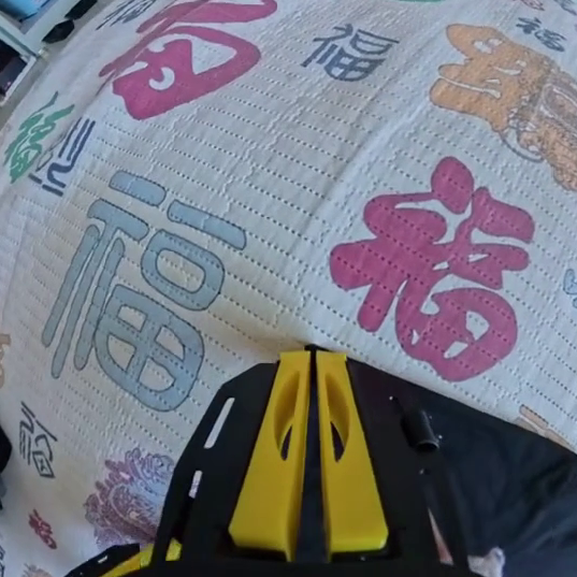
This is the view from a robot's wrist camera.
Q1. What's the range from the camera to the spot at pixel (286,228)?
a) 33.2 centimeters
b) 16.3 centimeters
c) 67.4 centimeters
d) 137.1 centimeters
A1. b)

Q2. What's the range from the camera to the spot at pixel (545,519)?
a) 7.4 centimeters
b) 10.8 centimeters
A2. b)

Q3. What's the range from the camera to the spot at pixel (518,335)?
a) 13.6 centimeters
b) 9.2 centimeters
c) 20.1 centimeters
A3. a)

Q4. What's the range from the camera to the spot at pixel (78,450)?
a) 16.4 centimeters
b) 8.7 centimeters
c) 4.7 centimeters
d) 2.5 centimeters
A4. a)

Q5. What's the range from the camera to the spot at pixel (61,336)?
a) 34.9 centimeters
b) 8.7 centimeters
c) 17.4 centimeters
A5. c)

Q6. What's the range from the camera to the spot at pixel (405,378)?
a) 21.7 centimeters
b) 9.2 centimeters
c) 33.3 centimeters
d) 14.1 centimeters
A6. d)

